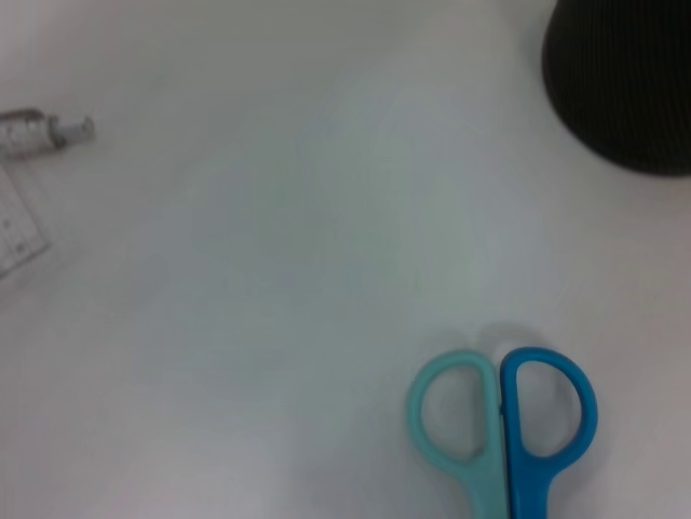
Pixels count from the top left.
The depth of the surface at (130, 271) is 212 mm.
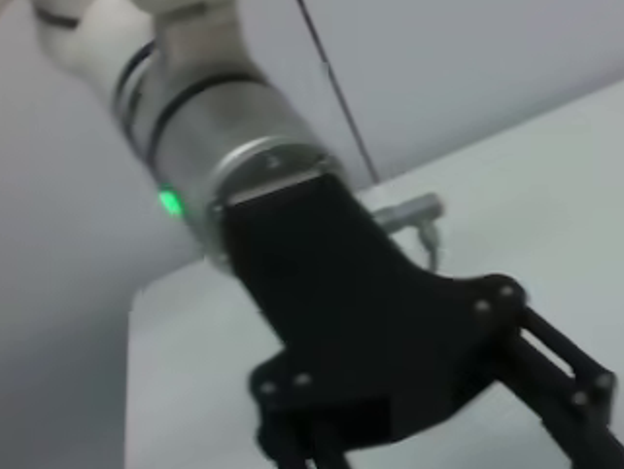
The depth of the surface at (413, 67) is 838 mm.
